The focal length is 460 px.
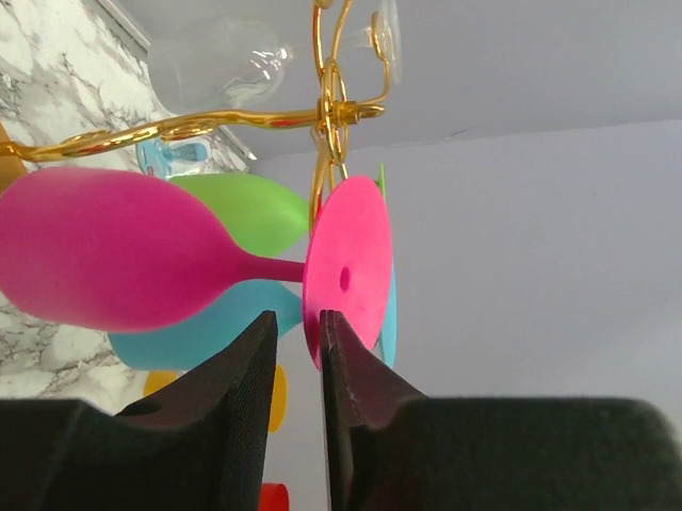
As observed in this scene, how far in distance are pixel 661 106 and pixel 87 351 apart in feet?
2.945

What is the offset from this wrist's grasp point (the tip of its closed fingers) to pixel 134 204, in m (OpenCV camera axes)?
(-0.068, -0.041, 0.031)

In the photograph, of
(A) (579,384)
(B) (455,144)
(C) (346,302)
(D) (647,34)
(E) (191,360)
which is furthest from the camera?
(B) (455,144)

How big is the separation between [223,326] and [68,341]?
0.927 ft

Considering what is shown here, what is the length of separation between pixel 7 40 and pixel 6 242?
0.326 m

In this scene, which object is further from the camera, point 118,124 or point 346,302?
point 118,124

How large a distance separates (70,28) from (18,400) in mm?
577

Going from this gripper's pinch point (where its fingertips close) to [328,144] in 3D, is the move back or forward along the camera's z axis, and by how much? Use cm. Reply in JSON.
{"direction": "forward", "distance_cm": 10.0}

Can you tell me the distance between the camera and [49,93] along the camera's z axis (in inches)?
17.54

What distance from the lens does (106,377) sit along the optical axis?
505 millimetres

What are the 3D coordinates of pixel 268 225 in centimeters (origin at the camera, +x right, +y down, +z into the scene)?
(-5.6, -2.3, 34.8)

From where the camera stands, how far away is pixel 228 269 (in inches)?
6.89

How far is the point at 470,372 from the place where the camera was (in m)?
0.780

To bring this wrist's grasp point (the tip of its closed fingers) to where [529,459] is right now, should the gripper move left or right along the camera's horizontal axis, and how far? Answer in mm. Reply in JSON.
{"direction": "right", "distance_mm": 27}

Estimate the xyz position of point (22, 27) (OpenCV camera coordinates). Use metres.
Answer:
(-0.300, -0.216, 0.418)

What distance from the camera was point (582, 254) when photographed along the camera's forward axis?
775 mm

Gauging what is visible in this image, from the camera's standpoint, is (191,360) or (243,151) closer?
(191,360)

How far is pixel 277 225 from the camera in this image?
0.351m

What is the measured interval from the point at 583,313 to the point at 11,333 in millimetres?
774

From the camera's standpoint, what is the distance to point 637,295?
74.0 centimetres

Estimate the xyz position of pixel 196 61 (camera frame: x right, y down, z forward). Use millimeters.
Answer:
(-105, -141, 330)

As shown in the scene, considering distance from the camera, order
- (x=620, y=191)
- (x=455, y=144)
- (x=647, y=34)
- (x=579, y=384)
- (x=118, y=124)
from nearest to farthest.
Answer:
(x=118, y=124) → (x=647, y=34) → (x=579, y=384) → (x=620, y=191) → (x=455, y=144)

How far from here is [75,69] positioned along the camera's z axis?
47.8 centimetres

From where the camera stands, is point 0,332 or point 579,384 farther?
point 579,384

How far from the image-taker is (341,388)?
8.3 centimetres

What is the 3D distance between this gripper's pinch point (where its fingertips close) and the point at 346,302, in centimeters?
2.1

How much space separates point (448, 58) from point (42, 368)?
62.6 cm
